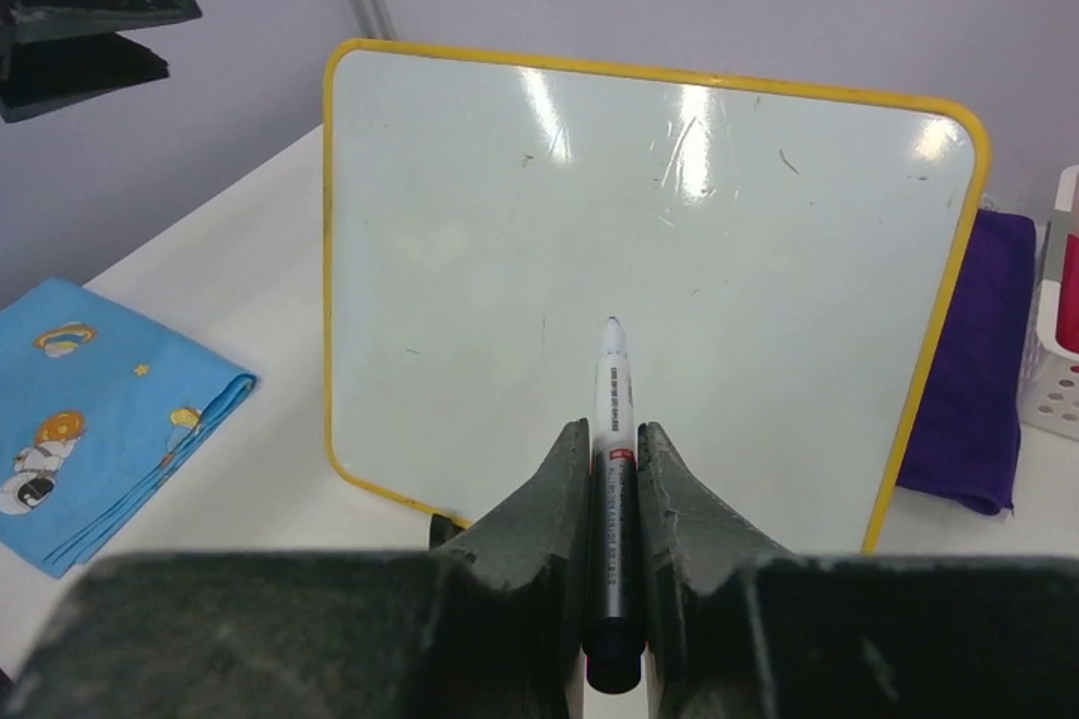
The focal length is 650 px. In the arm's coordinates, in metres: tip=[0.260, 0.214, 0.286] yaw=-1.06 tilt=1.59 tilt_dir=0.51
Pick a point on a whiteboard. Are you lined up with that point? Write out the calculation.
Whiteboard: at (739, 212)
Spot straight below the gripper: (615, 433)
Error right in the picture ≈ 0.051 m
Error up in the picture ≈ 0.164 m
Picture right, in the arm's axes = (cos(yaw), sin(yaw)) = (cos(-1.06), sin(-1.06)) = (0.489, -0.872)
Picture up, in the arm's axes = (-sin(yaw), cos(yaw)) = (0.872, 0.489)
Move = error right * picture right + error up * picture up = 0.051 * (0.489, -0.872) + 0.164 * (0.872, 0.489) = (0.168, 0.036) m
Target = tip + move = (0.260, 0.214) + (0.168, 0.036) = (0.428, 0.250) m
Length of the move = sqrt(0.168^2 + 0.036^2) = 0.172 m
Lined up (within 0.02 m)? 0.172 >= 0.02, so no
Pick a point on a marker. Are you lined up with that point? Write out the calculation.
Marker: at (614, 592)
Spot straight below the gripper: (615, 433)
Error right in the picture ≈ 0.002 m
Error up in the picture ≈ -0.047 m
Picture right, in the arm's axes = (cos(yaw), sin(yaw)) = (cos(-1.06), sin(-1.06)) = (0.489, -0.872)
Picture up, in the arm's axes = (-sin(yaw), cos(yaw)) = (0.872, 0.489)
Move = error right * picture right + error up * picture up = 0.002 * (0.489, -0.872) + (-0.047) * (0.872, 0.489) = (-0.040, -0.025) m
Target = tip + move = (0.260, 0.214) + (-0.040, -0.025) = (0.220, 0.189) m
Length of the move = sqrt((-0.040)^2 + (-0.025)^2) = 0.047 m
Lined up (within 0.02 m)? 0.047 >= 0.02, so no
